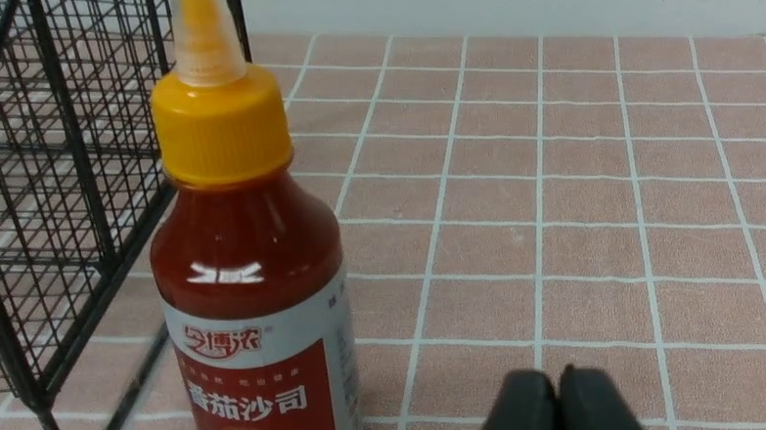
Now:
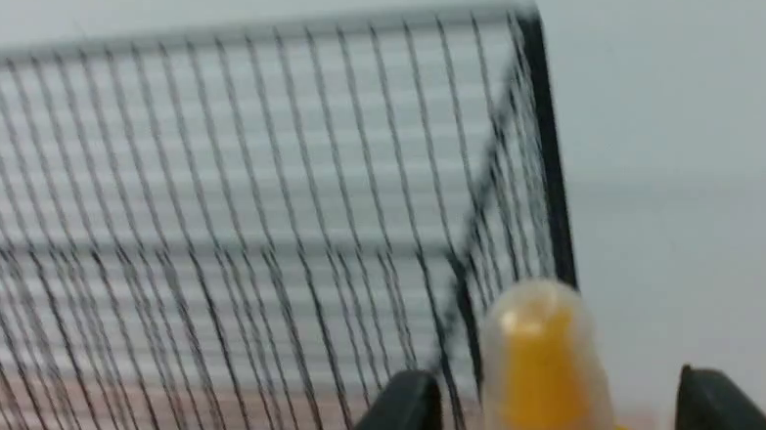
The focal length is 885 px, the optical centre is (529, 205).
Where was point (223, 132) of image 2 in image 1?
out of view
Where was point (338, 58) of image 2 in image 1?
out of view
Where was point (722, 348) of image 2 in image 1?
out of view
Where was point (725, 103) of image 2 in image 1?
out of view
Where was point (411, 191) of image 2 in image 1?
out of view
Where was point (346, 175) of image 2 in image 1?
out of view
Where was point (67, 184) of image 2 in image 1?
out of view
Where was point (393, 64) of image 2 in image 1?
out of view
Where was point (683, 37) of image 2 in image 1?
out of view
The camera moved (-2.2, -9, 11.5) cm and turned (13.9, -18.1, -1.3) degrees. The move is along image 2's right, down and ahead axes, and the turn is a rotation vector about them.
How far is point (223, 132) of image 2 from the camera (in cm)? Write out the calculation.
Same point in image 1: out of view, so can't triangulate
Depth ≈ 50.4 cm
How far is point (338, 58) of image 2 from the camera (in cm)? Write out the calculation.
Same point in image 1: out of view, so can't triangulate
Depth ≈ 46.5 cm
